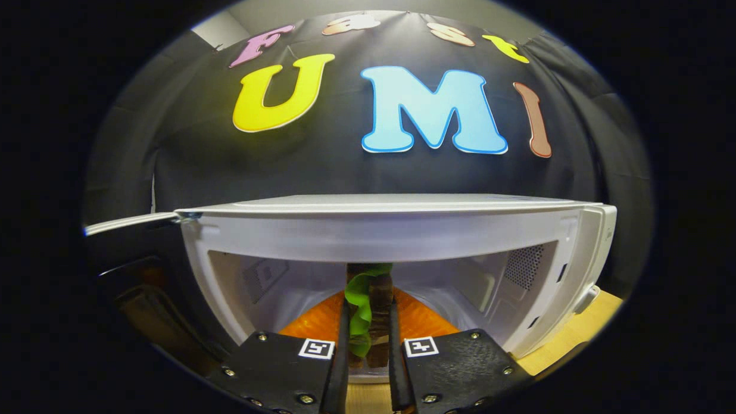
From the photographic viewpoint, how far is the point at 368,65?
393 mm

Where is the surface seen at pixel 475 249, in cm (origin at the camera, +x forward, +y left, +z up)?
(8.9, -5.7, -2.5)

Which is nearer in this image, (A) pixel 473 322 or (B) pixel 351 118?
(A) pixel 473 322

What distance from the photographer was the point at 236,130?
0.407 meters

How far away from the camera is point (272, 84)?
0.400 meters

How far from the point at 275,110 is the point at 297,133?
0.367 ft

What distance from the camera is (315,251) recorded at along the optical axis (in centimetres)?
8.9

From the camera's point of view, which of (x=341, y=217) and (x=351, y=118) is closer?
(x=341, y=217)

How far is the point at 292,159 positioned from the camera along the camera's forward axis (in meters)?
0.414

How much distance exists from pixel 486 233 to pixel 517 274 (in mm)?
129

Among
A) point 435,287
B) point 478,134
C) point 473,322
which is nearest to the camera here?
point 473,322

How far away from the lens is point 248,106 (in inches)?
15.79

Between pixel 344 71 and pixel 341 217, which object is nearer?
pixel 341 217

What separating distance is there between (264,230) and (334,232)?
3.6 centimetres

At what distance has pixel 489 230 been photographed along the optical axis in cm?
8.8

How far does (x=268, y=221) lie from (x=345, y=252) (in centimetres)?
4.2

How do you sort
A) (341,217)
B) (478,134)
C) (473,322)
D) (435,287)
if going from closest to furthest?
(341,217)
(473,322)
(435,287)
(478,134)

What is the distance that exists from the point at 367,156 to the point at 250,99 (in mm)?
409

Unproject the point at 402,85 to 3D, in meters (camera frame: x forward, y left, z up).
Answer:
(0.385, -0.083, 0.343)

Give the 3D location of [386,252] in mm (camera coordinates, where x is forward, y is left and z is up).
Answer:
(90, -9, -25)

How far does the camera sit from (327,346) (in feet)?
0.201

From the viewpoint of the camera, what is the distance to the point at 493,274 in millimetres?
195

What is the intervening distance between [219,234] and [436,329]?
134mm
